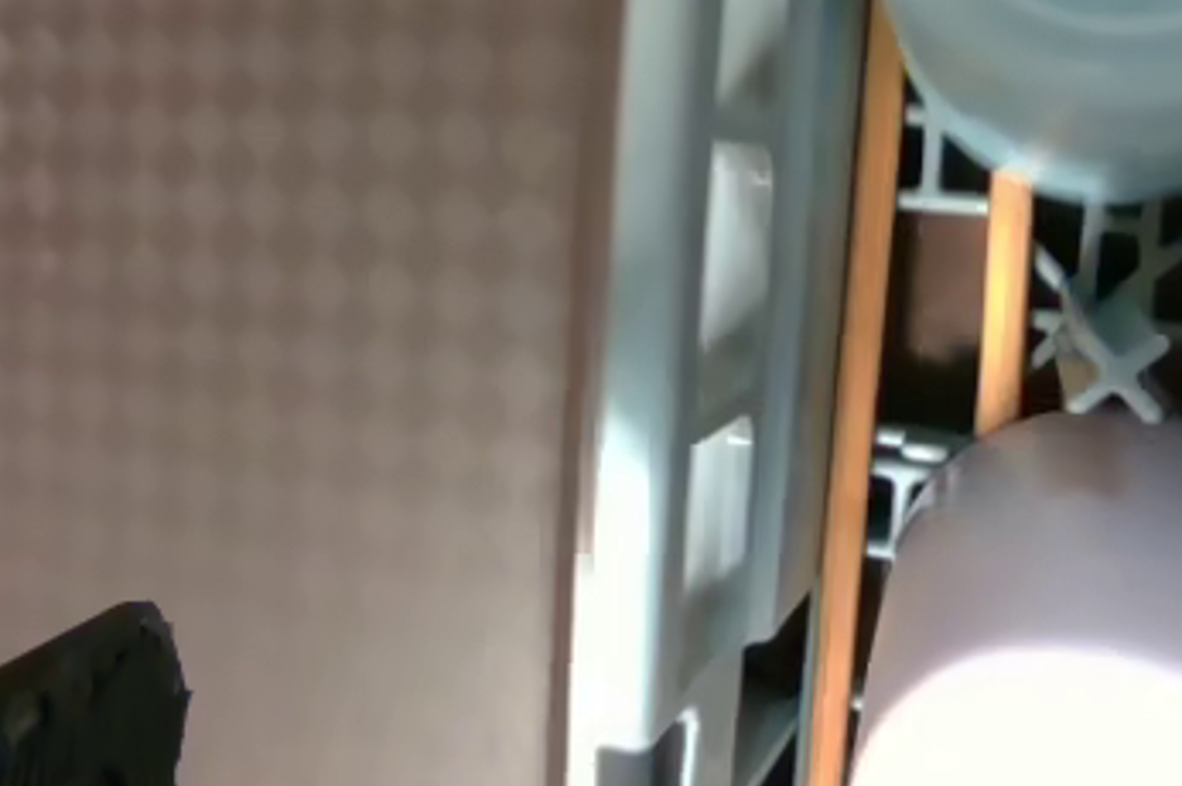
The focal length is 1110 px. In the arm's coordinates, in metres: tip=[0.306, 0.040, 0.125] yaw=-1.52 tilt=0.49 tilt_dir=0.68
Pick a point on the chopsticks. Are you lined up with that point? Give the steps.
Chopsticks: pixel (859, 363)
Where the gripper would land: (885, 450)
Error right in the picture ~ -0.005 m
Error up in the picture ~ 0.016 m
Picture right, in the arm's axes = (cos(yaw), sin(yaw)) = (cos(-1.52), sin(-1.52)) = (0.051, -0.999)
Picture up, in the arm's axes = (-sin(yaw), cos(yaw)) = (0.999, 0.051)
Move = error right * picture right + error up * picture up = -0.005 * (0.051, -0.999) + 0.016 * (0.999, 0.051) = (0.016, 0.006) m
New position = tip + move = (0.306, 0.040) + (0.016, 0.006) = (0.322, 0.046) m
Length of the move = sqrt(0.016**2 + 0.006**2) = 0.017 m
Lined up (within 0.02 m)? 0.017 < 0.02, so yes
